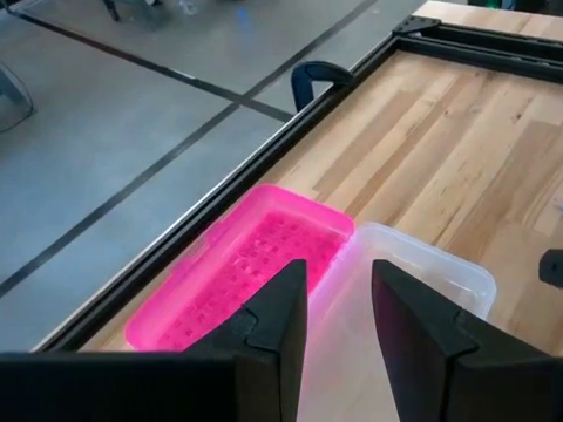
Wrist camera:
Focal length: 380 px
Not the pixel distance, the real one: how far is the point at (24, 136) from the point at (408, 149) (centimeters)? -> 287.3 cm
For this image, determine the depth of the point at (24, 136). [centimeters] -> 262.8 cm
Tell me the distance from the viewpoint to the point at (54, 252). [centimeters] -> 182.0 cm
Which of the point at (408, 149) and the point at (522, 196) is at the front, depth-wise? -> The point at (522, 196)
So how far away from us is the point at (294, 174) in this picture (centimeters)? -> 49.2 cm
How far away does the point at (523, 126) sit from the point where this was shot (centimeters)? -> 45.9 cm
